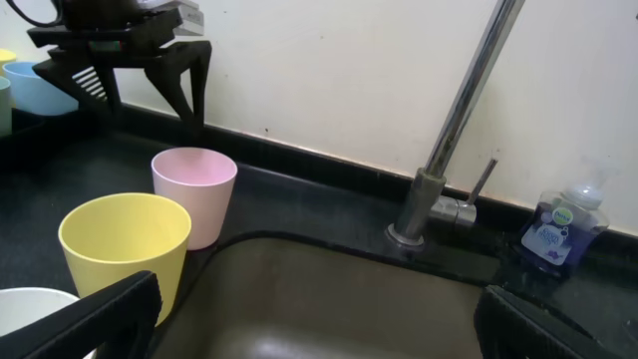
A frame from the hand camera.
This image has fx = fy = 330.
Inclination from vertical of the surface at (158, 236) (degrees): 13 degrees
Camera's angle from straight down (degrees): 62 degrees
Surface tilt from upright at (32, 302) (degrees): 37 degrees
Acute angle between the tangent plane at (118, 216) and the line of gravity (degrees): 20 degrees
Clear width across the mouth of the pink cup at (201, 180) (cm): 6.6 cm
